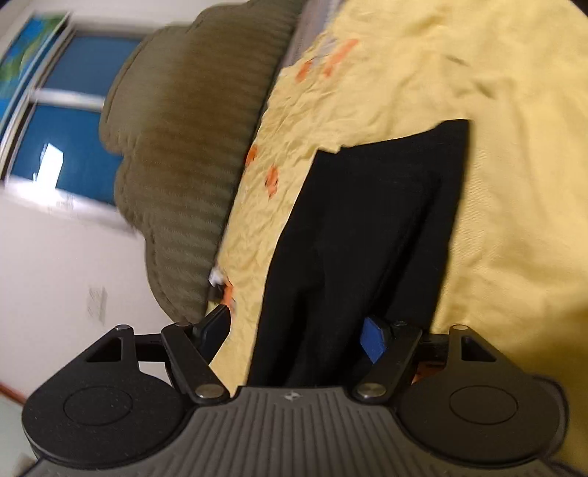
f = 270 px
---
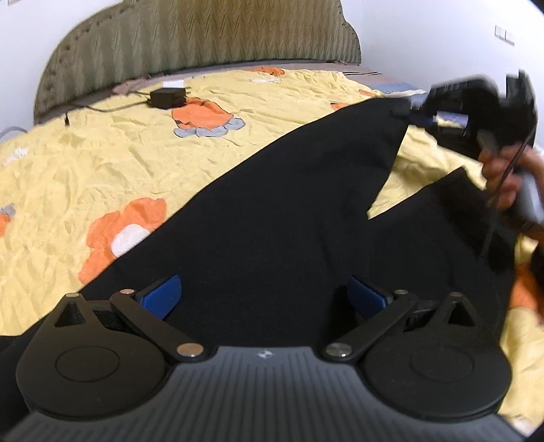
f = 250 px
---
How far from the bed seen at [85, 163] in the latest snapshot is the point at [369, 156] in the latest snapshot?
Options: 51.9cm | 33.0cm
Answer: 33.0cm
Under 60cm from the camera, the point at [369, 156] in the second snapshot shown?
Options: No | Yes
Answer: Yes
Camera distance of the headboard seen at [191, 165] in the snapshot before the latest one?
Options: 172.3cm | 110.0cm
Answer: 110.0cm
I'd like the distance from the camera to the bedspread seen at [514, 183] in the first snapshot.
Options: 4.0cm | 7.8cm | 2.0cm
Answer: 7.8cm
